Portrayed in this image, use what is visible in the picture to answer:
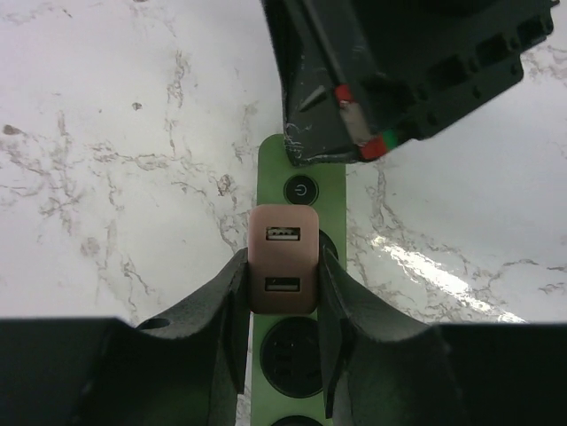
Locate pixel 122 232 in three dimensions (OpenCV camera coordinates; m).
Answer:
(-0.105, 0.011, 0.219)

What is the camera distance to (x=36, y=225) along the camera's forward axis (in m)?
0.228

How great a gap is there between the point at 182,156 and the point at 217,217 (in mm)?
46

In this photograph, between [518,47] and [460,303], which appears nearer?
[518,47]

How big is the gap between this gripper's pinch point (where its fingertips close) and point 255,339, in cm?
4.7

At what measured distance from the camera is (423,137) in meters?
0.084

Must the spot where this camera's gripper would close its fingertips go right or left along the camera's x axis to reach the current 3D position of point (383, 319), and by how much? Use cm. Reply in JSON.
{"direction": "right", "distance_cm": 2.2}

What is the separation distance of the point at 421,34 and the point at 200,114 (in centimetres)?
17.3

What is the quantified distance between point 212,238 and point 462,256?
0.143 metres

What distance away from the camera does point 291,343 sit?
0.164 meters

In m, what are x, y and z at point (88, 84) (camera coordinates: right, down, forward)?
(-0.138, -0.089, 0.237)

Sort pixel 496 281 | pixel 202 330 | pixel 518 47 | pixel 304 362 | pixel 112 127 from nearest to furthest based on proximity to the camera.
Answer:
pixel 202 330, pixel 518 47, pixel 304 362, pixel 496 281, pixel 112 127

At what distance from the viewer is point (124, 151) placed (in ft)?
0.743

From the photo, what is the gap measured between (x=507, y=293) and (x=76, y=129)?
28.4 cm

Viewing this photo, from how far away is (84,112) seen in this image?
0.235 meters

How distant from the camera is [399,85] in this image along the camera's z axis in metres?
0.074

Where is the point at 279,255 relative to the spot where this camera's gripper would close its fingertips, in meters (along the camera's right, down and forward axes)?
(-0.002, -0.004, -0.025)

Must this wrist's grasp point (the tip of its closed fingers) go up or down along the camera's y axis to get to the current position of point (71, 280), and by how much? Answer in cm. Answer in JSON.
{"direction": "down", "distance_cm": 2.4}

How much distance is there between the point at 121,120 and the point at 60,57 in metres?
0.072

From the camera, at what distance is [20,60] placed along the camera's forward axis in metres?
0.248

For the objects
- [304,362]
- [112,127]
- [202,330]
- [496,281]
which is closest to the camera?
[202,330]

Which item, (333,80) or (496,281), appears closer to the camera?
(333,80)

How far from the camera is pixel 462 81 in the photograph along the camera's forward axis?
0.280 feet

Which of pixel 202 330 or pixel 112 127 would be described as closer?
pixel 202 330

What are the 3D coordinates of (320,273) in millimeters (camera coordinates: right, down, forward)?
(11, 20, 117)

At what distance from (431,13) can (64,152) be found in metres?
0.241

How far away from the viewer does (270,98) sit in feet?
0.713
